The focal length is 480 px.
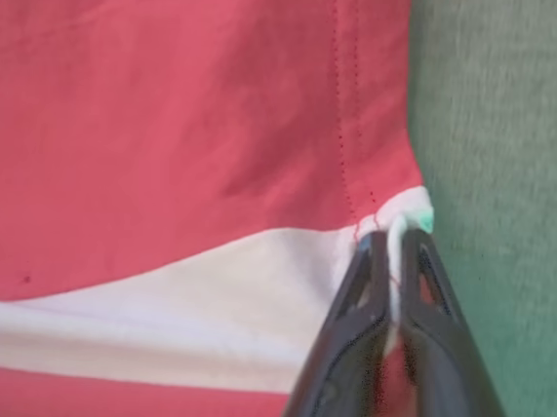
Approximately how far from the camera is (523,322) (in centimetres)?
11.9

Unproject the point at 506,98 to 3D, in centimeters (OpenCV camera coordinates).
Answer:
(6.0, -2.9, 11.8)

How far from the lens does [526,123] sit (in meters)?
0.12

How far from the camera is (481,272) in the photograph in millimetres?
123

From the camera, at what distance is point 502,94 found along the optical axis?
119 mm

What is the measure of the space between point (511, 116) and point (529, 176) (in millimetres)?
17

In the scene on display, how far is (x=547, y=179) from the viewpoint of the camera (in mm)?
114

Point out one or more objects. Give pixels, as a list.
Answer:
- hem (359, 60)

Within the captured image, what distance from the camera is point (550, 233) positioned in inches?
4.50

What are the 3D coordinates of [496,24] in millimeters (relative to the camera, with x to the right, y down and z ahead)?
(57, -50, 119)

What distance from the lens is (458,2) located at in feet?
0.41

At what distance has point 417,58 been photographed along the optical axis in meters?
0.13
